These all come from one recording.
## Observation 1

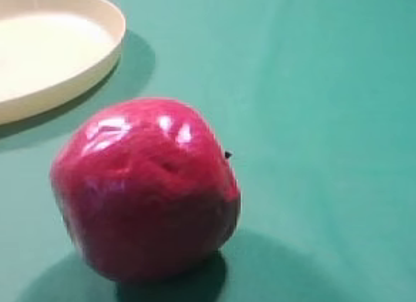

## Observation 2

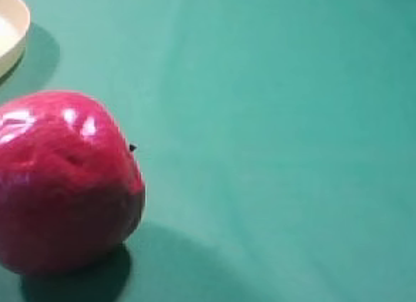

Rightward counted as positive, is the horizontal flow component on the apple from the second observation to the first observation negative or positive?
positive
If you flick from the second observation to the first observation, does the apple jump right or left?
right
